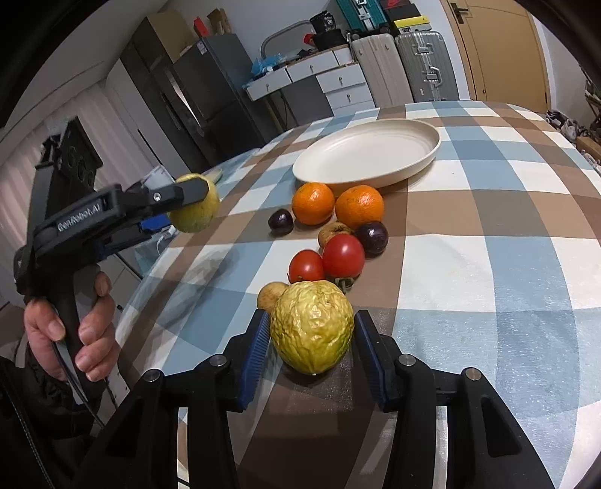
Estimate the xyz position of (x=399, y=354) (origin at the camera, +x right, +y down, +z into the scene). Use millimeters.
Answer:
(34, 36, 79)

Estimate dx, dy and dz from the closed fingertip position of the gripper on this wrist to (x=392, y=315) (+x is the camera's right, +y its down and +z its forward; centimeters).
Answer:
(4.9, -0.3, 0.4)

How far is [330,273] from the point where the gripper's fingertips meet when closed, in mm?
39

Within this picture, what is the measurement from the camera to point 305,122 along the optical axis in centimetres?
211.0

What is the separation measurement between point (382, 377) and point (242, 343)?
56 millimetres

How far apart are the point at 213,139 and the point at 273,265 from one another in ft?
8.353

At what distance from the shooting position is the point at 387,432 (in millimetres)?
88

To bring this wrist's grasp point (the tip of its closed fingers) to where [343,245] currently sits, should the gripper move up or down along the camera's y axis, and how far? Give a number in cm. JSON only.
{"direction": "up", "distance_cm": 4.6}

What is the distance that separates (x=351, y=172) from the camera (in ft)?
0.874

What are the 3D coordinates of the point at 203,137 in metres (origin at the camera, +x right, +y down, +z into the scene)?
(-1.213, -1.378, 2.116)

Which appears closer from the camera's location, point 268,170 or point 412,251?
point 412,251

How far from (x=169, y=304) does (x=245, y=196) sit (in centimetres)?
20.8

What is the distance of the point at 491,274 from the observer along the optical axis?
0.384 ft

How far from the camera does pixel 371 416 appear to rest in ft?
0.320

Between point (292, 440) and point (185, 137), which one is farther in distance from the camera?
point (185, 137)

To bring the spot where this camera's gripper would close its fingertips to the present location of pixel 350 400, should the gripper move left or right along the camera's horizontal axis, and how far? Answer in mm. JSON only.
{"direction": "right", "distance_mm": 21}

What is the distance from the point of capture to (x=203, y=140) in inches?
84.80

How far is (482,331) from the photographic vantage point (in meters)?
0.099

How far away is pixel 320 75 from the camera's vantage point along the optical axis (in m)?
1.315

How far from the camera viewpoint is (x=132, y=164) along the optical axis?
2.327m

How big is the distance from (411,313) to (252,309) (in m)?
0.122

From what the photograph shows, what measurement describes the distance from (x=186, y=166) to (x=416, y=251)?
10.522 feet

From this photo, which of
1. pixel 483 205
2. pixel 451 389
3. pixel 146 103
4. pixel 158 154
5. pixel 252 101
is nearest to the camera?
pixel 451 389

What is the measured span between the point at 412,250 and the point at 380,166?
0.139 meters

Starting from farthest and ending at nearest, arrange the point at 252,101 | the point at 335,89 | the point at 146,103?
the point at 146,103 > the point at 252,101 > the point at 335,89

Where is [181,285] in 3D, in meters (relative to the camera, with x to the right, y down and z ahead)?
(-0.165, 0.032, 0.259)

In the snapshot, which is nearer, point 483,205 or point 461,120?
point 483,205
